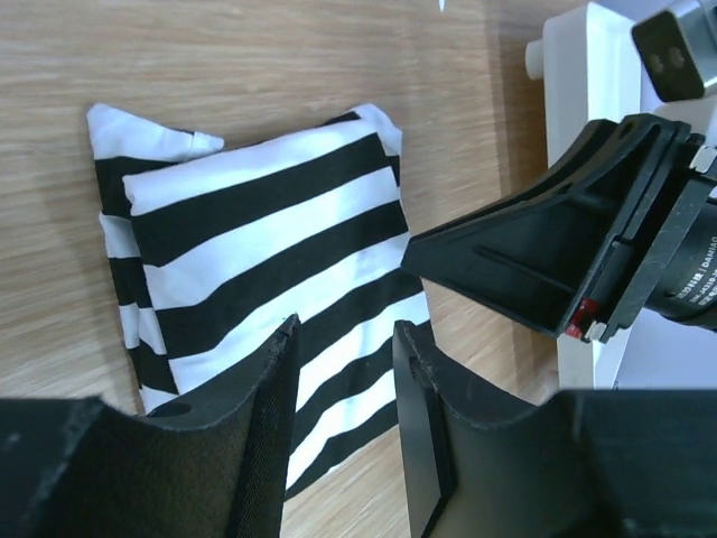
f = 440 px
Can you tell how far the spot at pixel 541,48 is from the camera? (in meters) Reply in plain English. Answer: The range from the camera to the spot at pixel 541,48 is 0.352 metres.
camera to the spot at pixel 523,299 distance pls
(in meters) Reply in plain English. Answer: The spot at pixel 523,299 has a depth from the camera of 0.212 metres.
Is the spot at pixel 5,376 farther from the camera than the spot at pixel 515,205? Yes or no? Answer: No
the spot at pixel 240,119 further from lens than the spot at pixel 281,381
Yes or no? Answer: Yes
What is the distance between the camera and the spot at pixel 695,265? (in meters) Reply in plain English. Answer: Seen from the camera, the spot at pixel 695,265 lies at a depth of 0.186 metres.
